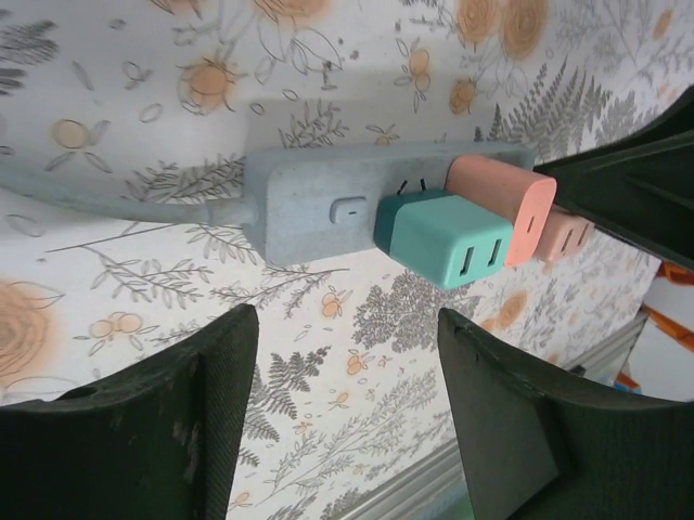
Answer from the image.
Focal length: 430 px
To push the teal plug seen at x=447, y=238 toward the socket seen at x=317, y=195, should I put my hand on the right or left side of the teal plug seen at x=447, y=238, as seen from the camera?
right
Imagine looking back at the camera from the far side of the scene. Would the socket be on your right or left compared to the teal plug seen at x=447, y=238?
right
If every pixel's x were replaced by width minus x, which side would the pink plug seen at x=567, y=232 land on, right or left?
left
